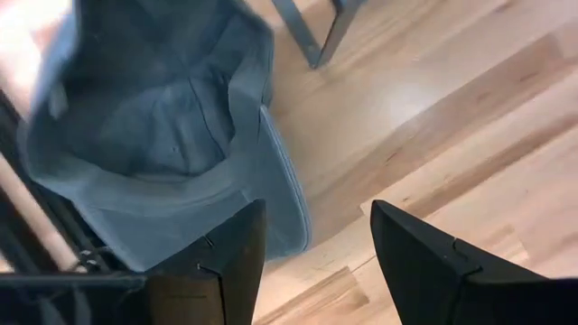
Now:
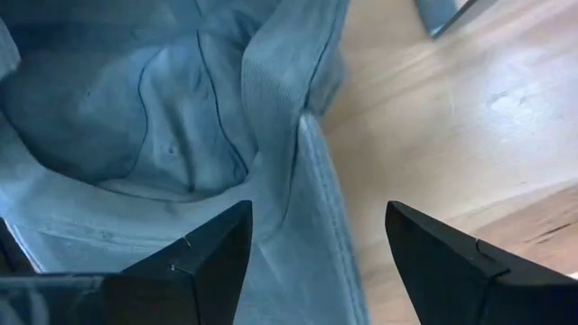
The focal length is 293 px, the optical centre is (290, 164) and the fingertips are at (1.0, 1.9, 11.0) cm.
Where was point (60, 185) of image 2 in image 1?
[108, 179]
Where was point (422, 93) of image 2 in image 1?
[315, 97]
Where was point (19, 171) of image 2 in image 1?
[79, 172]
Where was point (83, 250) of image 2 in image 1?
[126, 218]
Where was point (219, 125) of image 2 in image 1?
[204, 130]
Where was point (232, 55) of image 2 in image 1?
[210, 87]
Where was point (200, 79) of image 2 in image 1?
[192, 103]
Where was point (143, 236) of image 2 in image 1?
[162, 206]
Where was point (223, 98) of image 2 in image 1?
[207, 113]
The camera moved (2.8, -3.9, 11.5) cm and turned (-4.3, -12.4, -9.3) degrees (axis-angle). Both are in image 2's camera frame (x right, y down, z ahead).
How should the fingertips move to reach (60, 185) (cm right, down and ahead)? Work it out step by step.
In image 1: (108, 179)
Lens distortion: small
Without the rotation = (108, 179) rotated by (4.3, 12.4, 9.3) degrees = (188, 135)
Shift in x = 188 - 60 = 128 px
Pixels from centre = 188 - 290 = -102 px
Depth = (focal length · move right - pixels from centre · move ahead) / shift = (293 · 2.8 - (-102) · 11.5) / 128 = (820.4 - (-1173)) / 128 = 1993.4 / 128 = 15.6 cm
Right of the camera ≈ -12.5 cm
Down from the camera ≈ 1.1 cm
Offset = (right, down, depth) - fingertips = (-12.5, 1.1, 15.6) - (1.0, 1.9, 11.0) = (-13.5, -0.8, 4.6) cm
Would closing now pinch that exact spot? no
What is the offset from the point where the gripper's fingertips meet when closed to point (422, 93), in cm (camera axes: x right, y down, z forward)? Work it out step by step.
In image 1: (315, 97)
Lens distortion: small
Without the rotation = (315, 97) rotated by (4.3, 12.4, 9.3) degrees = (395, 80)
Shift in x = 395 - 422 = -27 px
Pixels from centre = 395 - 290 = 105 px
Depth = (focal length · move right - pixels from centre · move ahead) / shift = (293 · 2.8 - 105 · 11.5) / (-27) = (820.4 - 1207.5) / (-27) = -387.1 / (-27) = 14.3 cm
Right of the camera = (x - centre x) · depth / focal length = (422 - 290) · 14.3 / 293 = 6.4 cm
Down from the camera = (y - centre y) · depth / focal length = (93 - 164) · 14.3 / 293 = -3.5 cm
Offset = (right, down, depth) - fingertips = (6.4, -3.5, 14.3) - (1.0, 1.9, 11.0) = (5.4, -5.4, 3.3) cm
Would closing now pinch that exact spot? no
